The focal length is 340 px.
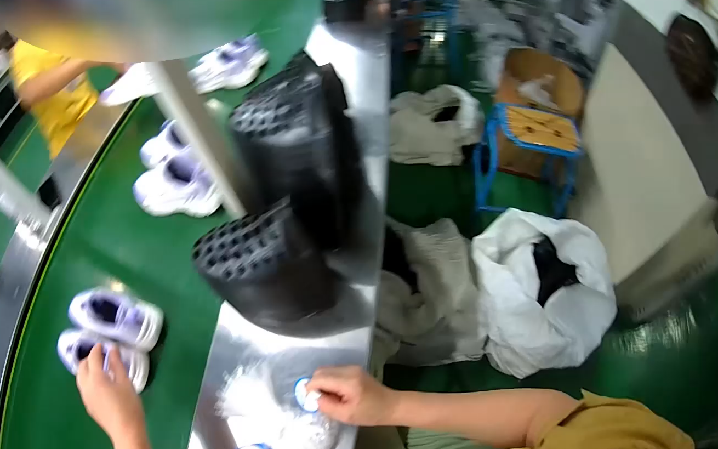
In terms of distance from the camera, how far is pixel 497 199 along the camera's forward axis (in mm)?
1364

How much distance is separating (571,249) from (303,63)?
1.030 m

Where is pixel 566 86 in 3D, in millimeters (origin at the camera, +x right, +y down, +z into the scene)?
(1038, -656, 1311)

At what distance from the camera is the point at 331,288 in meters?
0.488

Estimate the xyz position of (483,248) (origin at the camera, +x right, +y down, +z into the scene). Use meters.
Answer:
(0.427, 0.080, 1.088)

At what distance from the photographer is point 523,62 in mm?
1263

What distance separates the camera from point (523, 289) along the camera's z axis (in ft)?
3.078

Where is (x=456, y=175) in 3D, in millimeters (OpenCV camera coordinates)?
(453, -221, 1499)

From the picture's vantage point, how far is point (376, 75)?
0.770m

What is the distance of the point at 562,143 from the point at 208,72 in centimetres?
114.8

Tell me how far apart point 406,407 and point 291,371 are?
164 millimetres

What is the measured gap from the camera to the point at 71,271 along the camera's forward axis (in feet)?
1.822

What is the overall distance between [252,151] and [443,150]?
3.882 ft

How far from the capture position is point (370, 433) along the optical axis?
18.39 inches

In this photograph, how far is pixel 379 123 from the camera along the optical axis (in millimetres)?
677

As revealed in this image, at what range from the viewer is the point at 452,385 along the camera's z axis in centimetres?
107.5
